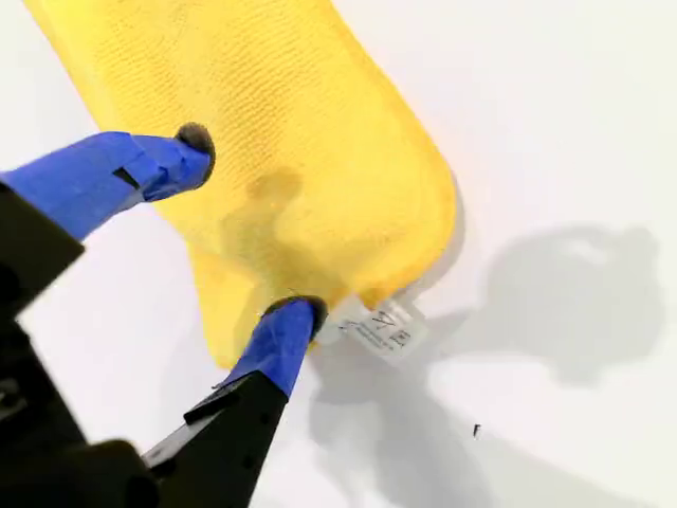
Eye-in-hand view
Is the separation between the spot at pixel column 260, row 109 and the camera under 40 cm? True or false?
True.

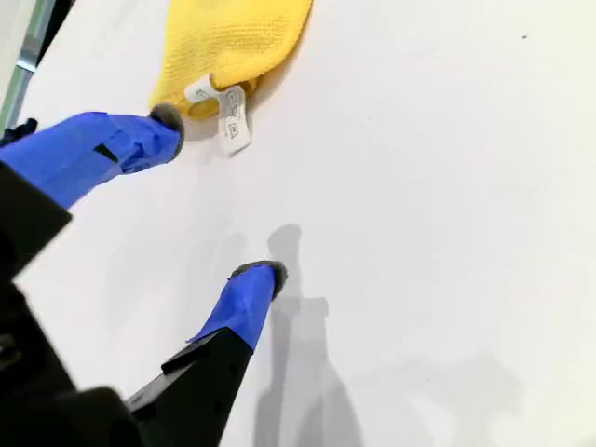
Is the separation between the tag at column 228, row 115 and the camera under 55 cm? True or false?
True.

